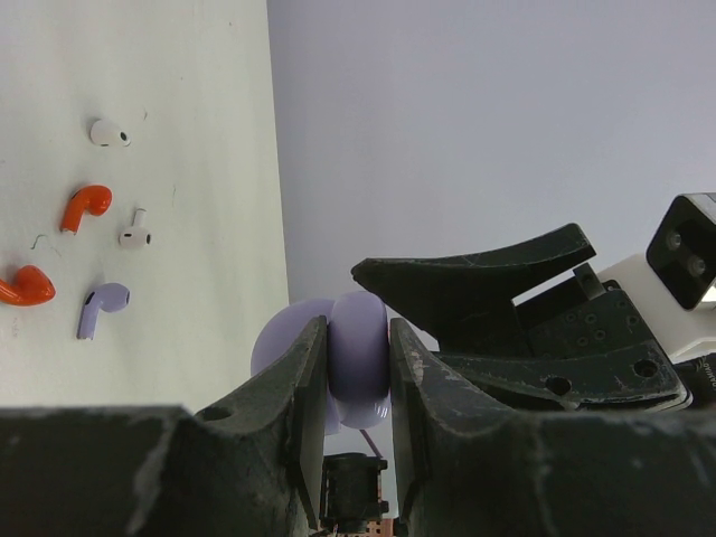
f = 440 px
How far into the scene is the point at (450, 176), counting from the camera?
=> about 71.6 cm
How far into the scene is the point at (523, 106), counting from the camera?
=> about 68.0 cm
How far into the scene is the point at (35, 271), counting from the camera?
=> about 17.5 cm
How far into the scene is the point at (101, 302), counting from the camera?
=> about 21.9 cm
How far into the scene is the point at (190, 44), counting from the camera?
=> about 34.3 cm
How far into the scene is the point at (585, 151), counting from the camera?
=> about 70.0 cm
